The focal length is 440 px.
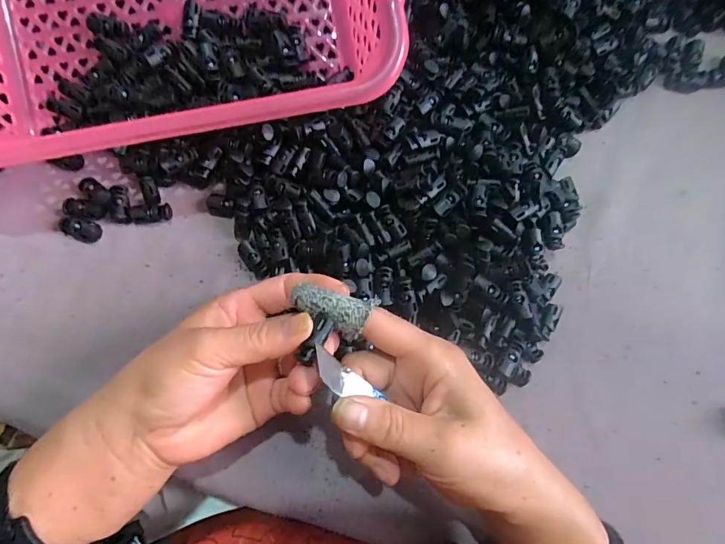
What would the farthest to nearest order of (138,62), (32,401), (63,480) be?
(138,62) > (32,401) > (63,480)

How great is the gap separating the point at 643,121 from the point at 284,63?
29.3 cm

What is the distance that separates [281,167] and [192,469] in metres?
0.216

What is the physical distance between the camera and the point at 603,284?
0.334 m

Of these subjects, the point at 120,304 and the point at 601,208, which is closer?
the point at 120,304

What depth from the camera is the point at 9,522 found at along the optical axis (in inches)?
8.15

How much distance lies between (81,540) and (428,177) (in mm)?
287

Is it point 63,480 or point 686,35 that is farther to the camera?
point 686,35

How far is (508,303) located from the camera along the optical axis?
30.6 cm

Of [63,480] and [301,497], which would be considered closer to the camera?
[63,480]

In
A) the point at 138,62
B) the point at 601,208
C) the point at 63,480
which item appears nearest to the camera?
the point at 63,480

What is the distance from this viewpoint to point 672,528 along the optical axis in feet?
0.993

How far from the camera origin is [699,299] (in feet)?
1.107

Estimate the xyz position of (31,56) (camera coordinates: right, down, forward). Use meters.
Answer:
(-0.249, -0.162, 0.326)

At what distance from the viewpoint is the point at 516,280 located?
12.21 inches

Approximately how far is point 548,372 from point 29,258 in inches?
15.02

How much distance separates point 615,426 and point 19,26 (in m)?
0.522

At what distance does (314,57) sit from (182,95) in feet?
0.330

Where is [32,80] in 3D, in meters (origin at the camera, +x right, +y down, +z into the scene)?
(-0.248, -0.144, 0.327)

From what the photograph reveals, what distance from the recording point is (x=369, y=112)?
0.348 metres

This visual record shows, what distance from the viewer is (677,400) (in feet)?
1.053

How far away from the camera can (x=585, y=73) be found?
35.2 cm

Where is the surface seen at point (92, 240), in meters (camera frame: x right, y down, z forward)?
(-0.199, -0.023, 0.322)
